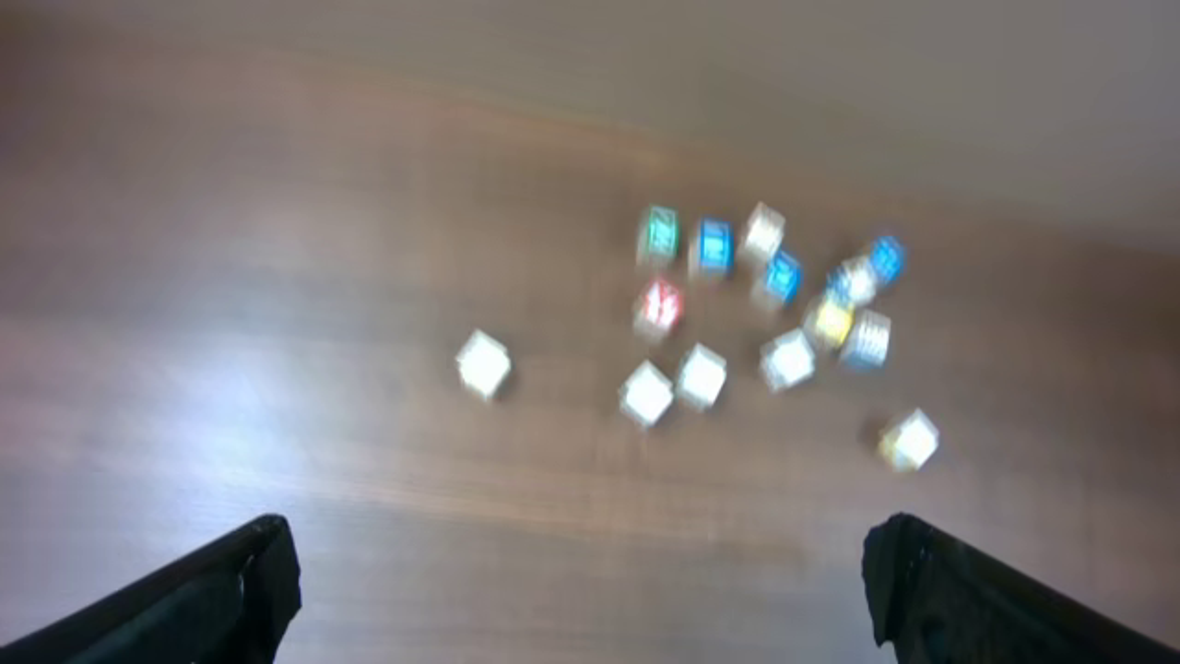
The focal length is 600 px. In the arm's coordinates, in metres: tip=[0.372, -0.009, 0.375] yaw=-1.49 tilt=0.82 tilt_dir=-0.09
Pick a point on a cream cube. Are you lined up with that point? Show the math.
Cream cube: at (703, 367)
Spot straight below the gripper: (496, 549)
Offset right in the picture ≈ 0.160 m
Offset up in the picture ≈ 0.145 m
Picture right, in the arm's axes = (cos(yaw), sin(yaw)) = (cos(-1.49), sin(-1.49)) = (0.081, -0.997)
Picture up, in the arm's axes = (-sin(yaw), cos(yaw)) = (0.997, 0.081)
Move = offset right × picture right + offset up × picture up = 0.160 × (0.081, -0.997) + 0.145 × (0.997, 0.081) = (0.158, -0.148) m
New position = tip + move = (0.372, -0.009) + (0.158, -0.148) = (0.530, -0.157) m
Length of the move = √(0.158² + (-0.148)²) = 0.216 m
Lined up (within 0.02 m)? 0.216 ≥ 0.02, so no
